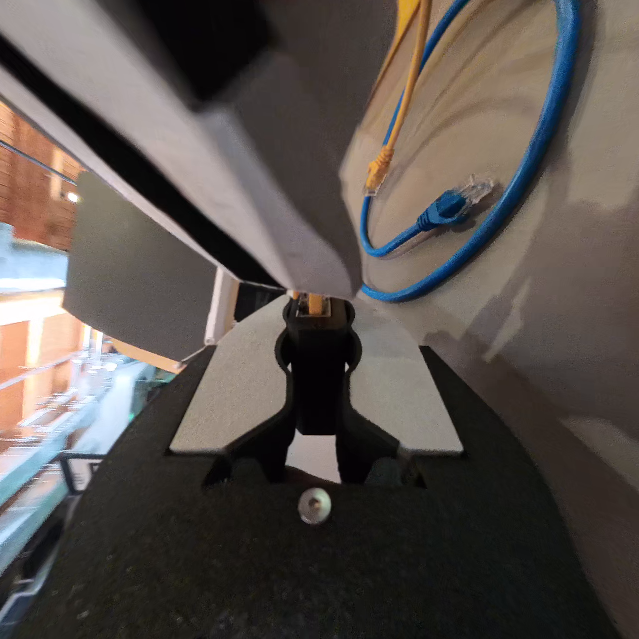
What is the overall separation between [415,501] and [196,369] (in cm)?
6.8

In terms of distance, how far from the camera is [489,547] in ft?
0.14

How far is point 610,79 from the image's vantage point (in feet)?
0.27

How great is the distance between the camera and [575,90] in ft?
0.30

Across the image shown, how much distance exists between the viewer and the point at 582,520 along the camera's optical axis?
0.07 m

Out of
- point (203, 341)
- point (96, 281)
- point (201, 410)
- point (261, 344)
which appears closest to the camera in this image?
point (201, 410)

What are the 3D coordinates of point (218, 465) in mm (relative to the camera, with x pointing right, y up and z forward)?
(-23, -33, 61)

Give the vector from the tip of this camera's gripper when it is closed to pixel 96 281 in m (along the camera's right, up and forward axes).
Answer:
(-0.412, 0.061, 0.354)

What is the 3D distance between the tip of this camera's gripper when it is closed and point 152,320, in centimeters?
40.0

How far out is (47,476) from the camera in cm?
373.8

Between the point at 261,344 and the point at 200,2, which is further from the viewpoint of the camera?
the point at 261,344

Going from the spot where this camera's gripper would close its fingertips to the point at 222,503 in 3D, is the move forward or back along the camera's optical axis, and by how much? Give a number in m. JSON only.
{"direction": "back", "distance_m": 0.094}

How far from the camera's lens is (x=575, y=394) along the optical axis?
0.254ft

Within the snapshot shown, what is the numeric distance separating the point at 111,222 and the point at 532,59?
1.925 feet

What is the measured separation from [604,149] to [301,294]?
10.6 centimetres

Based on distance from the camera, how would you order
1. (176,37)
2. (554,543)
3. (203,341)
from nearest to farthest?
(176,37), (554,543), (203,341)

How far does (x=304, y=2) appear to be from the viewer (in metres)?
0.04

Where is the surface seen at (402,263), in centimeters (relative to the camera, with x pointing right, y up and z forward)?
(5.5, 3.7, 17.7)

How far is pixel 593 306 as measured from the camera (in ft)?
0.25

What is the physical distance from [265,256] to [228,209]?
0.01 metres

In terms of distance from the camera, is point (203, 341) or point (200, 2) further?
point (203, 341)

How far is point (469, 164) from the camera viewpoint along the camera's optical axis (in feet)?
0.44

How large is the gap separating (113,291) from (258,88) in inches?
22.27

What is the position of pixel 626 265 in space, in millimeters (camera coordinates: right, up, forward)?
(82, 14, 72)

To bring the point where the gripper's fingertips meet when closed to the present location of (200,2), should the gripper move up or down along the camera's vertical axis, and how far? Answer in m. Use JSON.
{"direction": "up", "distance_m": 0.023}
